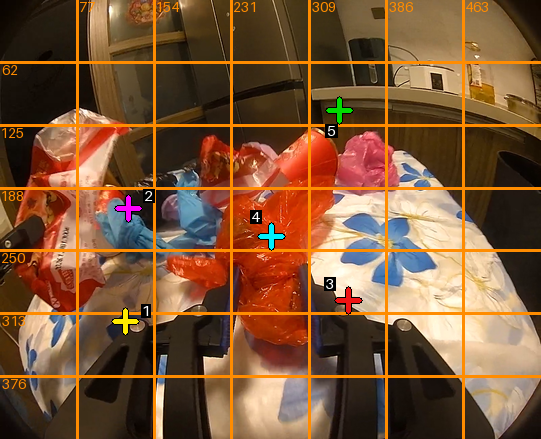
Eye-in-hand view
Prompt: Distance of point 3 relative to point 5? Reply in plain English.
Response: roughly 0.842 metres

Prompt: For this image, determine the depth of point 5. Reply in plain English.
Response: It's 0.751 metres away.

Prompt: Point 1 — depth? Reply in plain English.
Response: 0.139 metres from the camera.

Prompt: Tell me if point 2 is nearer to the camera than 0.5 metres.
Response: yes

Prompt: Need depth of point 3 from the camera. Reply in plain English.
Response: Somewhere near 0.131 metres.

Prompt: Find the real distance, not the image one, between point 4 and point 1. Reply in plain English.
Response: It comes to 0.154 metres.

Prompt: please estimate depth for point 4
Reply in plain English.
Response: Approximately 0.125 metres.

